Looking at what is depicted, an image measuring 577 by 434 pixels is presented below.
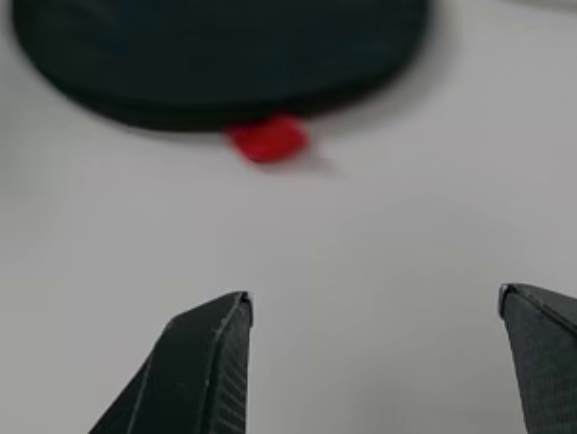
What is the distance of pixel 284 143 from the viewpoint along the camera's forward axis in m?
0.248

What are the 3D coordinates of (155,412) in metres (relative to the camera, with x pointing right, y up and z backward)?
(-0.013, -0.018, -0.070)

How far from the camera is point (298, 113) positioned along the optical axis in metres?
0.259

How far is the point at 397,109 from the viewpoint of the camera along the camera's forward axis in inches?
10.63

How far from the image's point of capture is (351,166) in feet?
0.822

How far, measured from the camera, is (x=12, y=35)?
0.291m

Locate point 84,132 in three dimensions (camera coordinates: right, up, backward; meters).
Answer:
(-0.072, 0.030, -0.267)

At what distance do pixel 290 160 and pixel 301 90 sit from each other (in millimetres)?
24

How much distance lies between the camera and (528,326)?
9.3 centimetres

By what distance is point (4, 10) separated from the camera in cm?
31.6

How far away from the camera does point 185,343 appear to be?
8.0cm

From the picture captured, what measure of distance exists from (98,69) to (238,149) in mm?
60

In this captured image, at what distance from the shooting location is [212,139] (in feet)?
0.860

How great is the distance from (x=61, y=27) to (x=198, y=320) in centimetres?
22.7

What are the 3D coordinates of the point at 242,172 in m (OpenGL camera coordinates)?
(-0.015, 0.015, -0.252)
